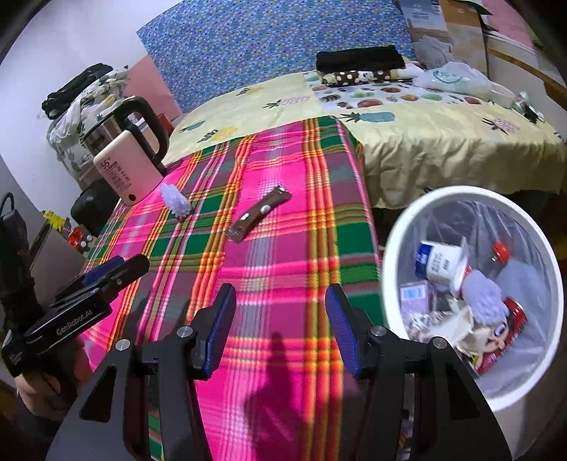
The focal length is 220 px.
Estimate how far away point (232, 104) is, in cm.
99.3
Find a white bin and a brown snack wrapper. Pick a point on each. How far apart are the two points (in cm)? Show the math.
White bin: at (397, 248), depth ≈ 17.3 cm
Brown snack wrapper: at (259, 212), depth ≈ 25.5 cm
Offset in the image plane ≈ 13.3 cm
Depth offset = 25.5 - 17.3 = 8.2 cm
Straight-line distance = √(offset in the image plane² + depth offset²) = √(13.3² + 8.2²) = 15.6 cm
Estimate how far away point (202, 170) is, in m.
0.407
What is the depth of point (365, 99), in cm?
60.7
